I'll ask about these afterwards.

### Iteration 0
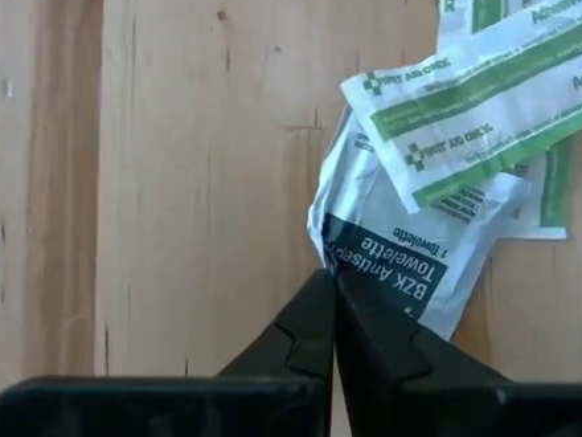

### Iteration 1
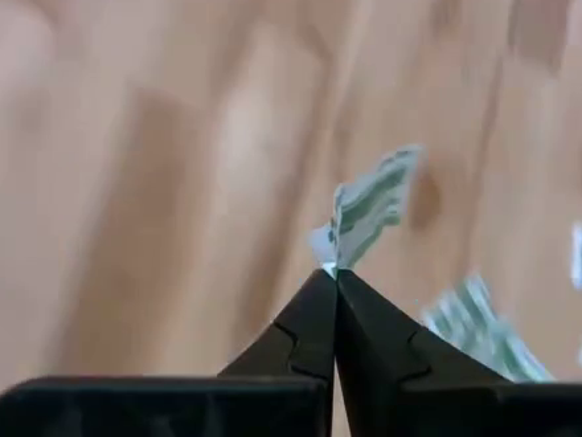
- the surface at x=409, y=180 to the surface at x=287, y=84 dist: 8.0 cm
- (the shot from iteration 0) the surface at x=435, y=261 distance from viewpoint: 9.3 cm
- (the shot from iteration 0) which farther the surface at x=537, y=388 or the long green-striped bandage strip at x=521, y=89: the long green-striped bandage strip at x=521, y=89
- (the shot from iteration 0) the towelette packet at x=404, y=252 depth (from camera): 9.4 cm
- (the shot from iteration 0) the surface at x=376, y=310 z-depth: 8.1 cm
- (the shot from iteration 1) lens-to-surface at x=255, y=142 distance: 20.5 cm
